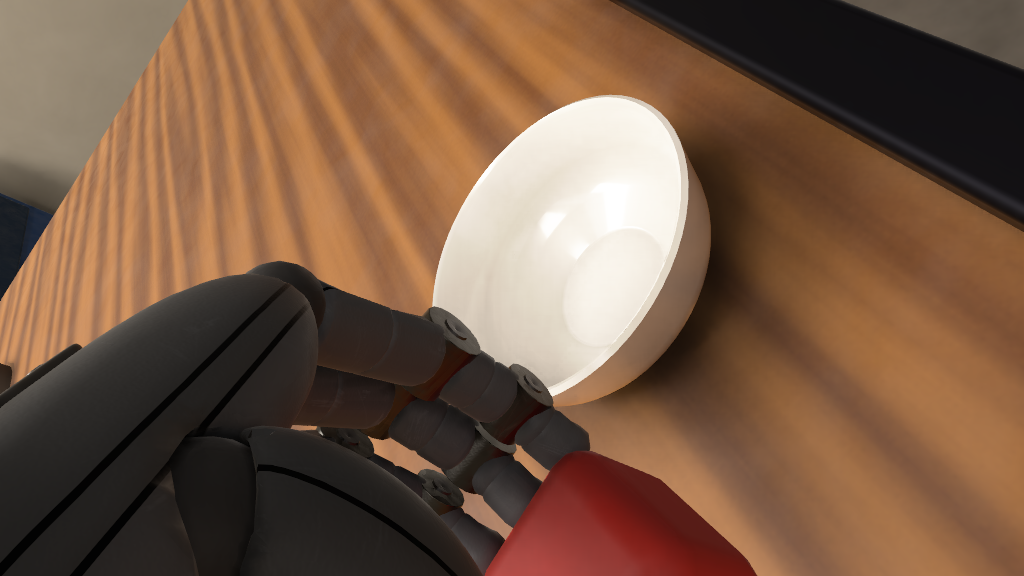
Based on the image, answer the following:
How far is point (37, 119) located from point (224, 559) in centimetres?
347.6

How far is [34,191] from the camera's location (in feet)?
10.265

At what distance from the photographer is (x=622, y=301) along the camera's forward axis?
0.325 meters

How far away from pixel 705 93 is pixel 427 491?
247 millimetres

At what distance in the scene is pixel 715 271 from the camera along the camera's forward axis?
1.005 feet

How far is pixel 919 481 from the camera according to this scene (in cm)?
22.6

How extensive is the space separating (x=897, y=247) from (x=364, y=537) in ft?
0.757

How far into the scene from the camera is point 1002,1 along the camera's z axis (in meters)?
1.150

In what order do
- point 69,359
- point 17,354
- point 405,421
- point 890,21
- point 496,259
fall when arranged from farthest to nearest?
1. point 17,354
2. point 496,259
3. point 890,21
4. point 405,421
5. point 69,359

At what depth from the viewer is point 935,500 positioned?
22.1 cm

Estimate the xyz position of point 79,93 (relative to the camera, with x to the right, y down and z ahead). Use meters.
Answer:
(-1.637, -0.736, 3.000)

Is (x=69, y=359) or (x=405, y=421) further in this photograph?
(x=405, y=421)

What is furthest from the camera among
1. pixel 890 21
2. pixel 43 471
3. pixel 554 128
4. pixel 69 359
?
pixel 554 128

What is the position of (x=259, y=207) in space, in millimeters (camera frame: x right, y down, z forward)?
(-216, -69, 678)

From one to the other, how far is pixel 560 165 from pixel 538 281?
2.07 inches

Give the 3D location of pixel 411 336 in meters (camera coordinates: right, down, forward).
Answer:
(-0.018, 0.008, 0.139)

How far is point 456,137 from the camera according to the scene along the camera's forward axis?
487mm

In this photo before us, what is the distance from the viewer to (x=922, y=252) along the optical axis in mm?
251

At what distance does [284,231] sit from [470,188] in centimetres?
22.7

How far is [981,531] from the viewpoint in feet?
0.690

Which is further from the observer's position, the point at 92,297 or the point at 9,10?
the point at 9,10

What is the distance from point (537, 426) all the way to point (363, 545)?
0.274 ft

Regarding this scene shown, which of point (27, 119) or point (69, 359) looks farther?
point (27, 119)
